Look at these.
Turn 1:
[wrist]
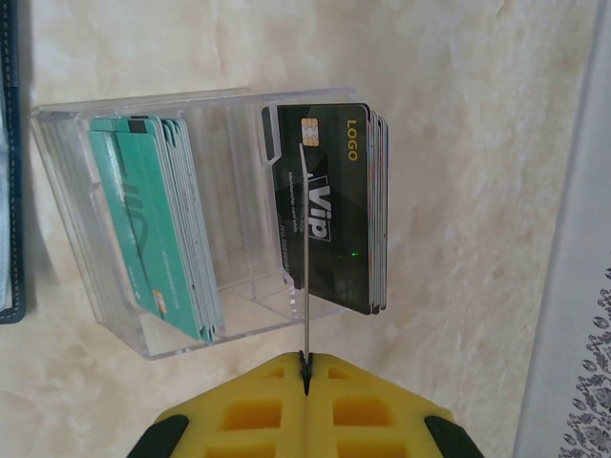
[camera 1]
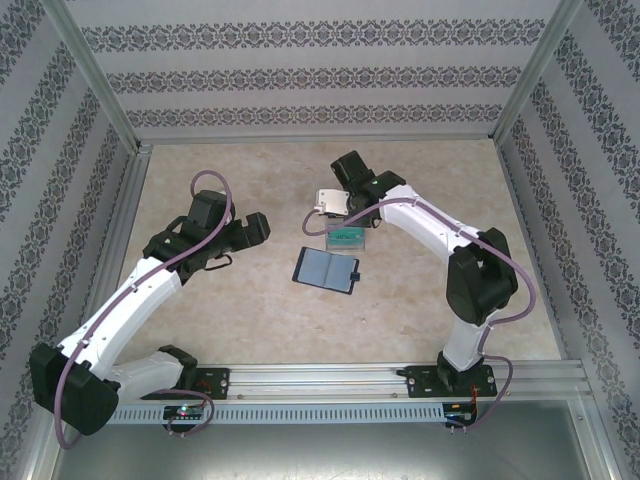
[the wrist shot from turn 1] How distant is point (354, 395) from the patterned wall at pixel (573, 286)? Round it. roughly 0.45 meters
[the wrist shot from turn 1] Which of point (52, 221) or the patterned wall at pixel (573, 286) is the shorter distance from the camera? point (52, 221)
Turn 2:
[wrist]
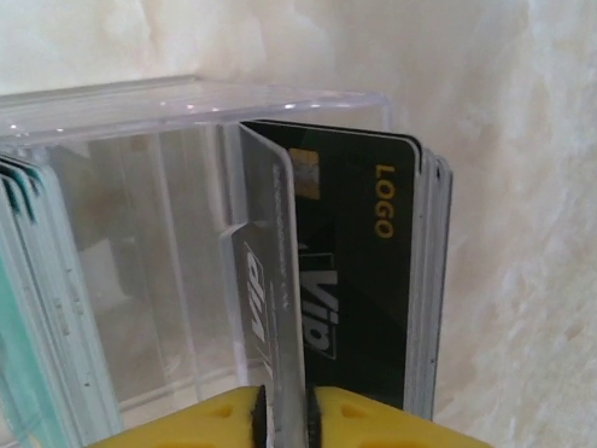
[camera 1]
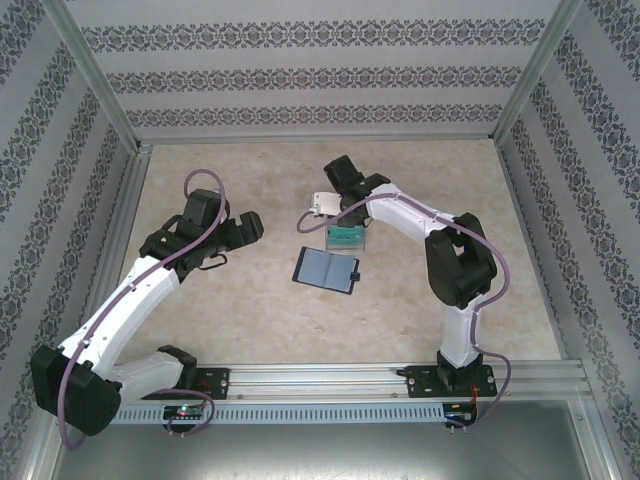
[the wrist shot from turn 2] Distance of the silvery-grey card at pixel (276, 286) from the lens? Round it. roughly 0.11 meters
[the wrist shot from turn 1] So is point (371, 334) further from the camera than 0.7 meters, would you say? no
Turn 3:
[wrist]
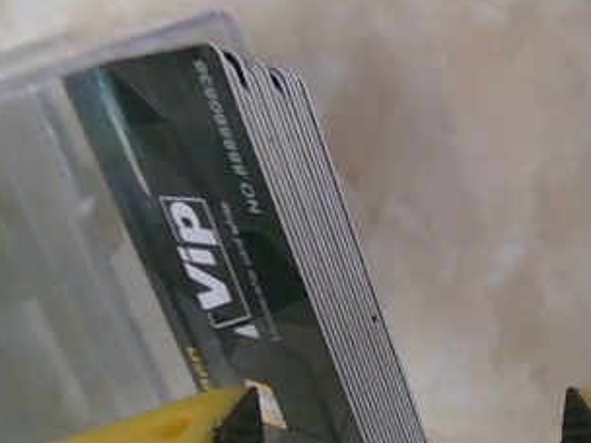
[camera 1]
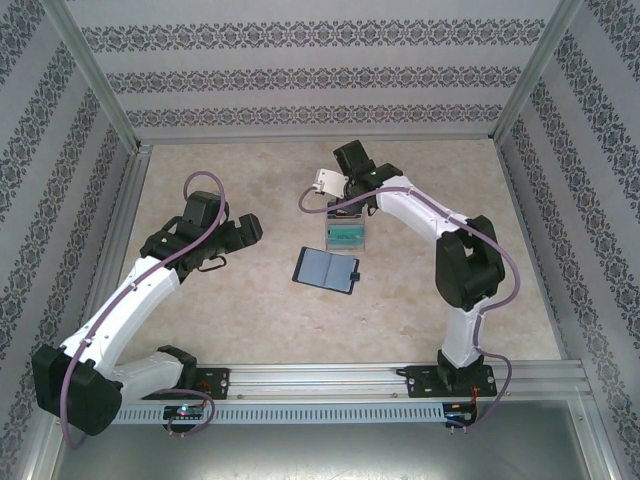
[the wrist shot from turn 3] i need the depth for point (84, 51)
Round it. roughly 0.19 meters
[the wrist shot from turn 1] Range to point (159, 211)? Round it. roughly 0.14 meters
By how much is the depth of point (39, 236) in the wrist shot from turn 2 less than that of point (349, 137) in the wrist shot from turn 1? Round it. 0.06 meters
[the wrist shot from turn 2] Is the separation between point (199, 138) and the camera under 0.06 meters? no
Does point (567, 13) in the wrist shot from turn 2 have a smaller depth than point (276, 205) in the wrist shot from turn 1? no
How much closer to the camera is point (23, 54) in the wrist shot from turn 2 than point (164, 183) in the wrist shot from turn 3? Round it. 0.03 meters
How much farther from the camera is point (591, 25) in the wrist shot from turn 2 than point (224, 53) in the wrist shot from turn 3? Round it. 0.10 meters
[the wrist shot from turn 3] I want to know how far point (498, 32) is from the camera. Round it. roughly 0.23 meters
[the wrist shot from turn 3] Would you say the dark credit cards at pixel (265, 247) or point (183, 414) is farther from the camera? the dark credit cards at pixel (265, 247)
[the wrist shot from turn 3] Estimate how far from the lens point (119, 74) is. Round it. roughly 0.14 meters
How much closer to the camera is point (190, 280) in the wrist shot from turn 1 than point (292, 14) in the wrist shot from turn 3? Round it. 0.06 meters
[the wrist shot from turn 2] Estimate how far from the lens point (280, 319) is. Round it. roughly 0.11 meters
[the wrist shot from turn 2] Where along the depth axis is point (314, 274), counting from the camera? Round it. roughly 0.11 meters
